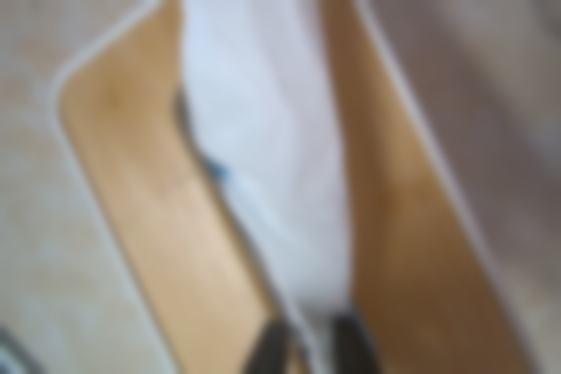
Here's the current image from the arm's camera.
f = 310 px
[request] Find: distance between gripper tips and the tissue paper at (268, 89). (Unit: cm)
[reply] 7.2
